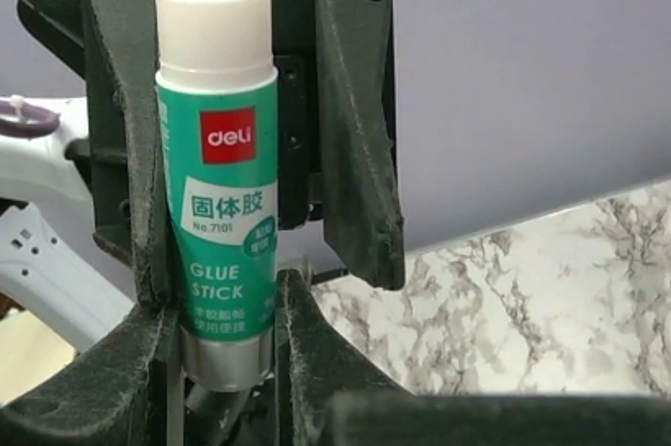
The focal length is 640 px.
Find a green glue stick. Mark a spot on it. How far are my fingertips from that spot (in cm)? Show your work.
Where the fingertips would meet: pixel (241, 281), depth ≈ 14.9 cm
Green glue stick: pixel (216, 77), depth ≈ 9.4 cm
Forward = object depth - fingertip depth = 9.4 - 14.9 = -5.5 cm
Right of the fingertips ≈ -0.1 cm
Down from the fingertips ≈ -3.7 cm
Total distance = √(forward² + right² + down²) = √((-5.5)² + (-0.1)² + (-3.7)²) = 6.6 cm
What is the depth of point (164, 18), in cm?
9.3
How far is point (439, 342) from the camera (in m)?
0.633
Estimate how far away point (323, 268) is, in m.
0.832
